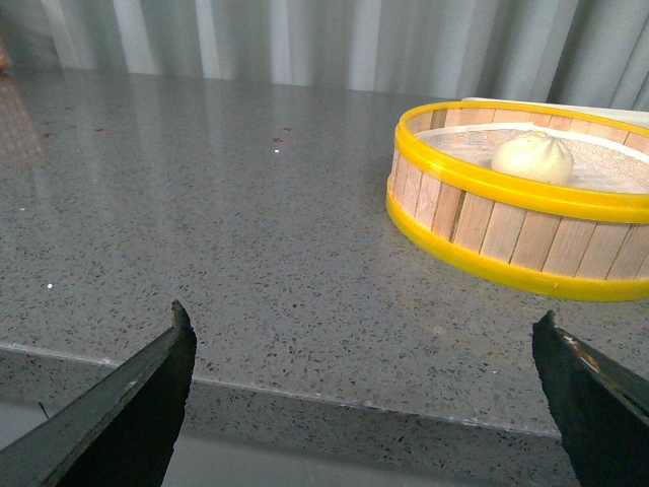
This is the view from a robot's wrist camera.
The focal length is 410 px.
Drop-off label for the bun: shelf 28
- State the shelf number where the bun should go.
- The bun should go on shelf 28.
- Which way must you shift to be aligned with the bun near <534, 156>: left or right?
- Right.
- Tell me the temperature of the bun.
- I can't tell the bun's temperature from a photo.
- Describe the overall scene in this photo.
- A speckled grey countertop fills most of the view, with a round, wood-slatted container with yellow bands standing on its right side. A pale, pleated bun sits inside the container, and pale curtain-like folds are visible in the background. Two dark gripper fingers reach in from the lower corners.
